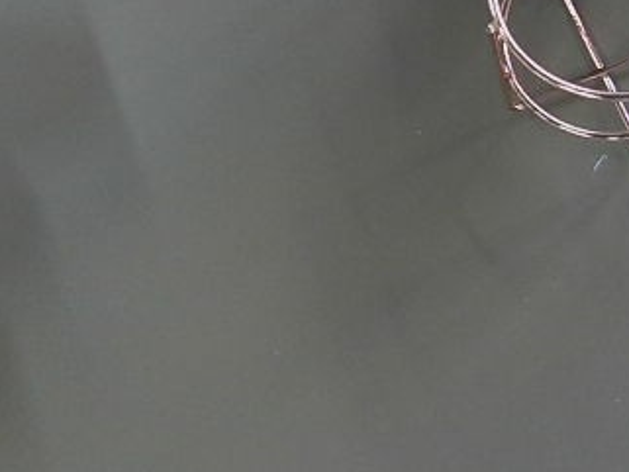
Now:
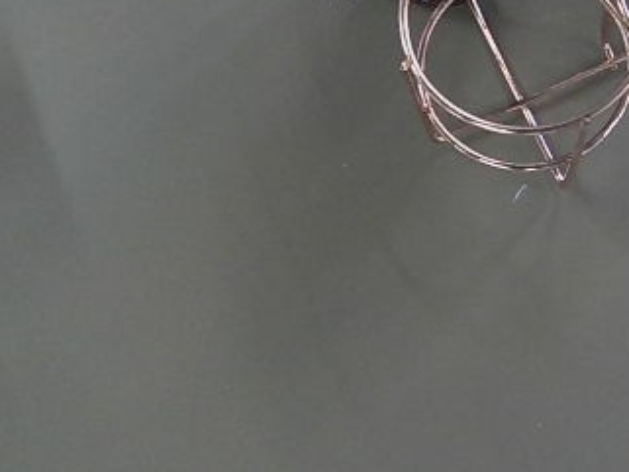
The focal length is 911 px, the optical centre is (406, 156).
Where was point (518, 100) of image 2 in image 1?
[598, 68]
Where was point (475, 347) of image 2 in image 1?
[553, 321]
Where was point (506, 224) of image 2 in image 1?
[586, 195]
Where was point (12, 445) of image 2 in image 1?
[86, 408]
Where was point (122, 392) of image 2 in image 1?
[194, 358]
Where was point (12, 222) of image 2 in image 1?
[85, 186]
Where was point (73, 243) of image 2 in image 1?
[146, 209]
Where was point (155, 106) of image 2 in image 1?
[228, 72]
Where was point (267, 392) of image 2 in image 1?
[340, 361]
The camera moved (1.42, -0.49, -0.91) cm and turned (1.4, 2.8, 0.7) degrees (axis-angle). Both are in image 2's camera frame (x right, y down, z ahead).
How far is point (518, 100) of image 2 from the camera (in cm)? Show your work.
Same point in image 1: (598, 68)
Lens distortion: small
With the camera's turn undone = (598, 68) rotated by (-1.4, -2.8, -0.7) degrees = (551, 89)
Disparity in x = 551 − 518 = 33 px
Pixels from centre = 551 − 406 = 145 px
Depth = (focal length × move right − pixels from centre × move ahead) / disparity = (911 × 1.42 − 145 × (-0.91)) / 33 = (1293.62 − (-131.95)) / 33 = 1425.57 / 33 = 43.2 cm
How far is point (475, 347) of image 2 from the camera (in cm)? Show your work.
Same point in image 1: (553, 321)
Lens distortion: small
With the camera's turn undone = (553, 321) rotated by (-1.4, -2.8, -0.7) degrees = (510, 341)
Disparity in x = 510 − 475 = 35 px
Pixels from centre = 510 − 406 = 104 px
Depth = (focal length × move right − pixels from centre × move ahead) / disparity = (911 × 1.42 − 104 × (-0.91)) / 35 = (1293.62 − (-94.64)) / 35 = 1388.26 / 35 = 39.7 cm
